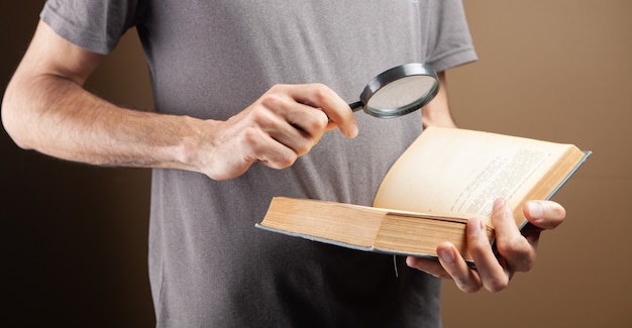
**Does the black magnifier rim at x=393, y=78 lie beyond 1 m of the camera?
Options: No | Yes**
No

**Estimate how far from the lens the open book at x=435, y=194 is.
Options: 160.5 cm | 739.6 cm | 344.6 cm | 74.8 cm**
74.8 cm

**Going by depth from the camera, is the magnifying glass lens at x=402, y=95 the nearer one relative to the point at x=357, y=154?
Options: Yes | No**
Yes

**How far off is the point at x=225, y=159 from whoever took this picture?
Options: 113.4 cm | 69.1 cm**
69.1 cm

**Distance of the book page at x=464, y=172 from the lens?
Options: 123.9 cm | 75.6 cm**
75.6 cm

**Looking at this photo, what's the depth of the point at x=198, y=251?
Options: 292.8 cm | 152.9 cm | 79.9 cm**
79.9 cm

